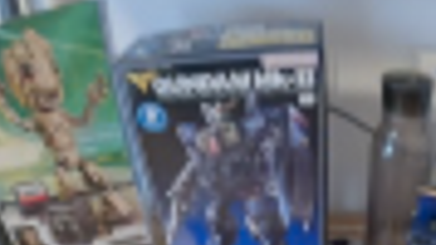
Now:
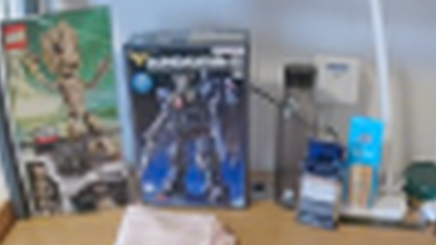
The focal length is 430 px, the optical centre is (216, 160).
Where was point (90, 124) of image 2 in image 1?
[89, 176]
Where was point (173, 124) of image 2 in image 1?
[209, 178]
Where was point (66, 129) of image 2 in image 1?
[56, 184]
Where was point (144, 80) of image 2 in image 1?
[155, 114]
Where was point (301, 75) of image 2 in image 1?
[407, 95]
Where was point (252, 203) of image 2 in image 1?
out of view
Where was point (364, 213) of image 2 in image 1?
out of view
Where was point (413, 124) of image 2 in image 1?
out of view
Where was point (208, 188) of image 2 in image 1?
out of view
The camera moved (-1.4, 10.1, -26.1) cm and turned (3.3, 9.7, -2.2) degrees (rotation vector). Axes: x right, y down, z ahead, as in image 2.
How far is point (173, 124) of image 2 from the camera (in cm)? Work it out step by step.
Match in image 1: (209, 178)
Lens distortion: small
With the camera's turn undone = (209, 178) rotated by (-3.3, -9.7, 2.2) degrees = (134, 202)
Shift in y = 202 - 124 = 78 px
Pixels from centre = 202 - 160 = 42 px
Depth = (focal length × move down - pixels from centre × move ahead) / shift = (430 × 10.1 - 42 × (-26.1)) / 78 = (4343 - (-1096.2)) / 78 = 5439.2 / 78 = 69.7 cm
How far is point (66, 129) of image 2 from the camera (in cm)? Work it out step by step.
Match in image 1: (56, 184)
Lens distortion: too large to triangulate
Estimated depth ≈ 71.6 cm
